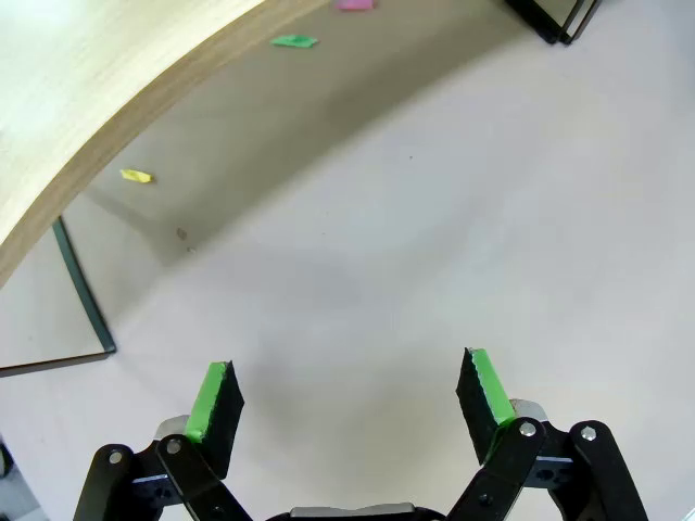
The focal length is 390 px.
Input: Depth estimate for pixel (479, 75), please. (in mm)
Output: 237 mm
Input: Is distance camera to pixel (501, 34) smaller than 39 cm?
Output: yes
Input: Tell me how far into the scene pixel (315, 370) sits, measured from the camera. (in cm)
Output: 23.6 cm
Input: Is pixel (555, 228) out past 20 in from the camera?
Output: no
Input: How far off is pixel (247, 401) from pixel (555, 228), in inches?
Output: 8.9 in
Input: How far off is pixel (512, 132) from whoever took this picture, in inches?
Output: 9.2 in
